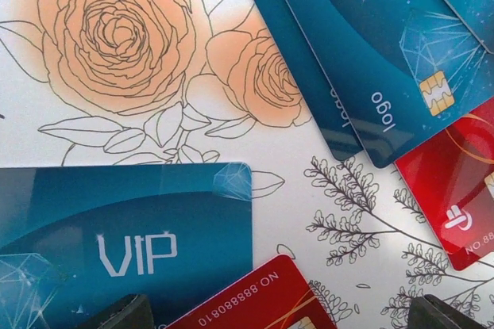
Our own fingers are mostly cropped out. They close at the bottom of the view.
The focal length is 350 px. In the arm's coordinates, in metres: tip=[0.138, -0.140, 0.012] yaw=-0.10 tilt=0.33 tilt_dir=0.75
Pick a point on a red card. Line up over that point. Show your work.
Red card: pixel (482, 174)
Where the gripper would land: (273, 296)
Gap right in the picture ≈ 0.068 m
Gap up in the picture ≈ 0.035 m
Picture right, in the arm's axes = (cos(yaw), sin(yaw)) = (cos(-0.10), sin(-0.10)) = (0.995, -0.100)
Picture up, in the arm's axes = (-sin(yaw), cos(yaw)) = (0.100, 0.995)
Move = gap right · picture right + gap up · picture up = 0.068 · (0.995, -0.100) + 0.035 · (0.100, 0.995) = (0.071, 0.028) m
New position = tip + move = (0.138, -0.140) + (0.071, 0.028) = (0.209, -0.112) m
Distance to move = √(0.071² + 0.028²) = 0.076 m
Lined up to begin with (within 0.02 m)? 0.076 ≥ 0.02, so no
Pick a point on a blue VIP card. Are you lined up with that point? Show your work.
Blue VIP card: pixel (412, 71)
Where the gripper would land: (273, 296)
Gap right in the picture ≈ 0.041 m
Gap up in the picture ≈ 0.066 m
Picture right, in the arm's axes = (cos(yaw), sin(yaw)) = (cos(-0.10), sin(-0.10)) = (0.995, -0.100)
Picture up, in the arm's axes = (-sin(yaw), cos(yaw)) = (0.100, 0.995)
Move = gap right · picture right + gap up · picture up = 0.041 · (0.995, -0.100) + 0.066 · (0.100, 0.995) = (0.047, 0.062) m
New position = tip + move = (0.138, -0.140) + (0.047, 0.062) = (0.185, -0.078) m
Distance to move = √(0.047² + 0.062²) = 0.078 m
Lined up (within 0.02 m)? 0.078 ≥ 0.02, so no
